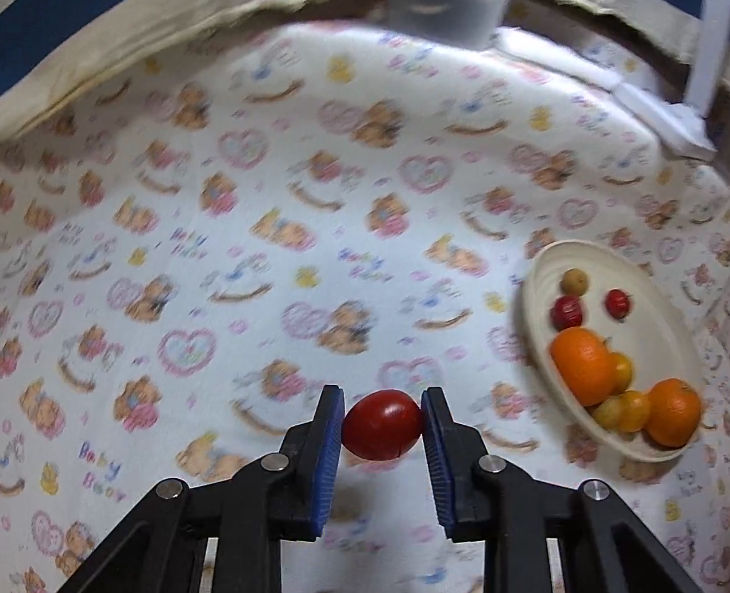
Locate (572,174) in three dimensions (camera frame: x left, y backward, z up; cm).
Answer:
(-15.4, -21.9, 9.3)

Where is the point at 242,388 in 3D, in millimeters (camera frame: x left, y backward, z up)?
(66, -176, -49)

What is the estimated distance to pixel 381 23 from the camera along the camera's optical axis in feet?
0.597

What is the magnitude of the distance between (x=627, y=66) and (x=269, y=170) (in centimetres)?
35.7

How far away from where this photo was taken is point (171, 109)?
0.195m

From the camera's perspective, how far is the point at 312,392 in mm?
182

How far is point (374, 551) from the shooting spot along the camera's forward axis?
0.133 m

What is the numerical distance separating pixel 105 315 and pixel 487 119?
0.921ft

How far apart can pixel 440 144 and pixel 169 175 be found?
204 millimetres

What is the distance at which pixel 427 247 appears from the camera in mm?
261

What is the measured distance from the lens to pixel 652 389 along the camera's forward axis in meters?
0.178

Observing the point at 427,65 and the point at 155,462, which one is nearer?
the point at 155,462

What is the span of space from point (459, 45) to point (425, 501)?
0.263 meters

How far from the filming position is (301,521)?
6.1 centimetres

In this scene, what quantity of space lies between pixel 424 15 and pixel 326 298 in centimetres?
19.2

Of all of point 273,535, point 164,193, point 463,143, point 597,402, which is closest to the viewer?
point 273,535

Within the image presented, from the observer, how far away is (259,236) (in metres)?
0.247

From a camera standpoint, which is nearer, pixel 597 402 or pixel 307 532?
pixel 307 532

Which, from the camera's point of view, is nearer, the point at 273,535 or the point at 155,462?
the point at 273,535

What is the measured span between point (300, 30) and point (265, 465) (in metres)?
0.216

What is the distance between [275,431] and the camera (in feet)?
0.541

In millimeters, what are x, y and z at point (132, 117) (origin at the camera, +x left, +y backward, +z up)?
(173, -195, 133)

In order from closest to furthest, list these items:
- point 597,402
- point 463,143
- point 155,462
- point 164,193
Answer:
point 155,462, point 597,402, point 463,143, point 164,193
